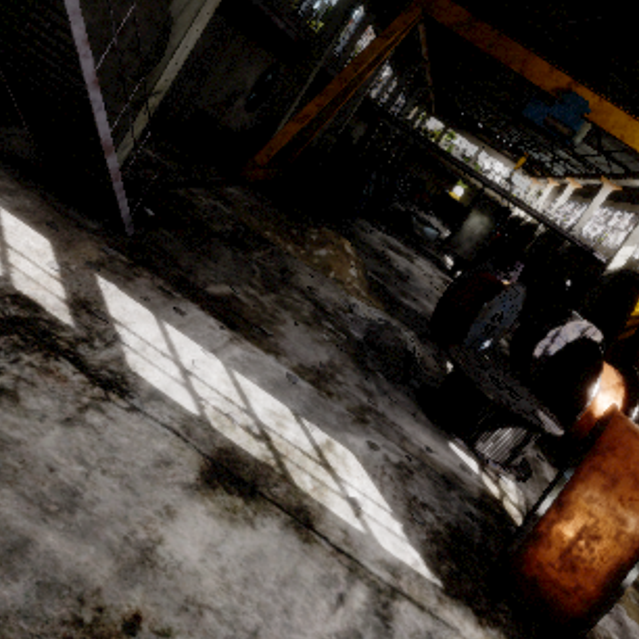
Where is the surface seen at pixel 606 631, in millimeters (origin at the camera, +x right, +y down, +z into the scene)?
(3065, 3249, 7384)

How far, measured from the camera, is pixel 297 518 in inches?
231

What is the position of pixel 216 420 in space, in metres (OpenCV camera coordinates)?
(-0.93, 0.89, 6.45)

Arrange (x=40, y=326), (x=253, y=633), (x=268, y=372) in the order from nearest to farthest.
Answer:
1. (x=253, y=633)
2. (x=40, y=326)
3. (x=268, y=372)

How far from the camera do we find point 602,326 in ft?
104

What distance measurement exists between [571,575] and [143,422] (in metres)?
3.84

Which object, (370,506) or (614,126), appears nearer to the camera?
(370,506)

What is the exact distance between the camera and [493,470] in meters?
9.56

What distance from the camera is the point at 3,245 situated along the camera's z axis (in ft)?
22.9

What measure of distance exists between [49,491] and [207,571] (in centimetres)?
115

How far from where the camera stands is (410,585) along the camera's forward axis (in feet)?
19.7

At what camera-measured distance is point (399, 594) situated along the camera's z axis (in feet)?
19.0

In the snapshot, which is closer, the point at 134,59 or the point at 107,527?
the point at 107,527

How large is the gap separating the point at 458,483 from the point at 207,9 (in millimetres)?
7932

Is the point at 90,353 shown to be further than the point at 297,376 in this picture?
No

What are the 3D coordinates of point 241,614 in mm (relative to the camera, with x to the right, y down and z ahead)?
(-478, 1843, 4612)

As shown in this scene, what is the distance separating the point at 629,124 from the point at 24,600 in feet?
56.0

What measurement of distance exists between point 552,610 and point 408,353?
221 inches

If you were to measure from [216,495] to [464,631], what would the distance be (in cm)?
238

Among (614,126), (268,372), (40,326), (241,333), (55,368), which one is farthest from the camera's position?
(614,126)

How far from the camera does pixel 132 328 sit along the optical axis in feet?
23.1

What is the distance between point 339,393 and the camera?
28.8 feet

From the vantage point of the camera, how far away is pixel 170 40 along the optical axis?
1020 cm
